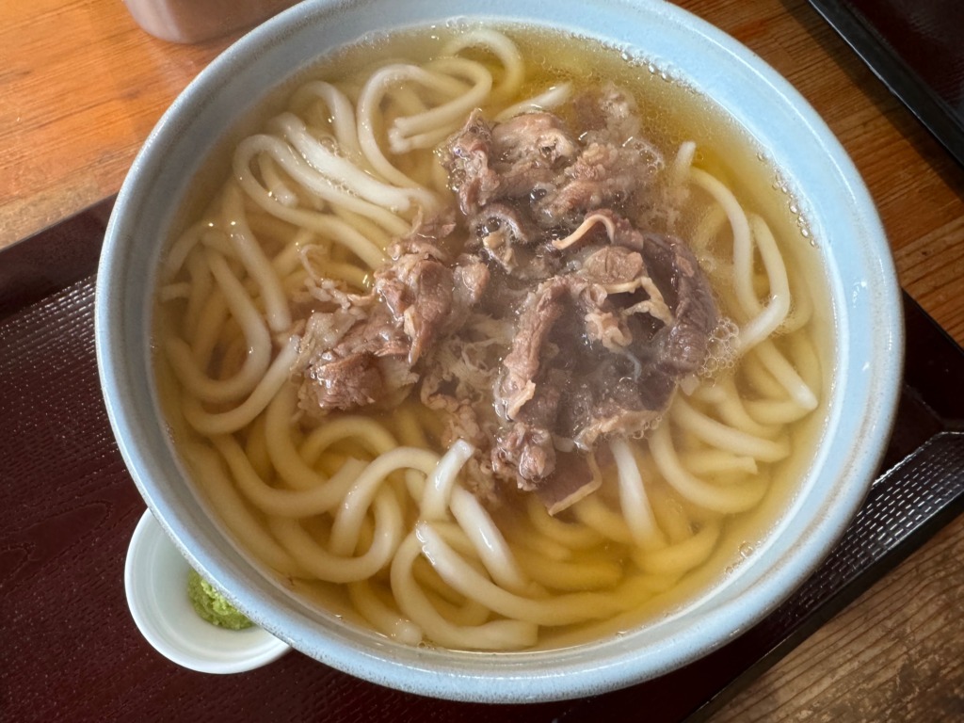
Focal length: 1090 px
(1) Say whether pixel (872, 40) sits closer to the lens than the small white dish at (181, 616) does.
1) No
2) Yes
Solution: 1
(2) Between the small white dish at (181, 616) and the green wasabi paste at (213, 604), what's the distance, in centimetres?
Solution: 1.0 cm
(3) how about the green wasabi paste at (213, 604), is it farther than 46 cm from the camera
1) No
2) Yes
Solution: 1
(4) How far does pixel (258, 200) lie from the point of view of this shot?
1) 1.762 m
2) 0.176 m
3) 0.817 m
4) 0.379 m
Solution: 4
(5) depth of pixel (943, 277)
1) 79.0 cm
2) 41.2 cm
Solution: 2
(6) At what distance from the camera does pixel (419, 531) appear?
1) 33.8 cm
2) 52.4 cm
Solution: 1
